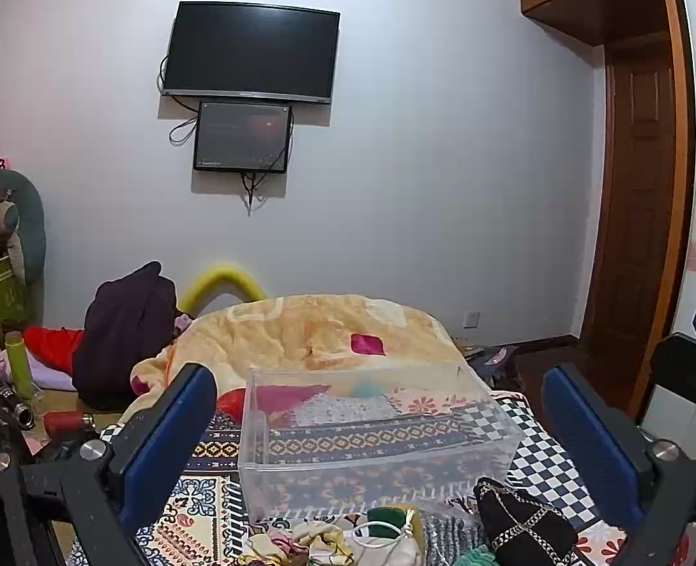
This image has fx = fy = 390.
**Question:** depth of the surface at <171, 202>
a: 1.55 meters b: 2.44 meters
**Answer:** a

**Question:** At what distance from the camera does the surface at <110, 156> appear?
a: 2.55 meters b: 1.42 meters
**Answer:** b

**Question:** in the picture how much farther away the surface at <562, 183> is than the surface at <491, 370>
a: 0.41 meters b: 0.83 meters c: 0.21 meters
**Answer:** a

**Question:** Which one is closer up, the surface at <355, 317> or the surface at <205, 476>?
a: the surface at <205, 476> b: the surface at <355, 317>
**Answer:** a

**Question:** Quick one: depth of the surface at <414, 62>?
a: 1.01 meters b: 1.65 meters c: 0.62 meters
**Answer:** b

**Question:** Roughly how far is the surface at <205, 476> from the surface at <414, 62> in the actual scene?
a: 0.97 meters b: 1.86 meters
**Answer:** b

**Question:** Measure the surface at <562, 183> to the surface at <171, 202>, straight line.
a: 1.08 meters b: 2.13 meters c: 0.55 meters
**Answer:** b

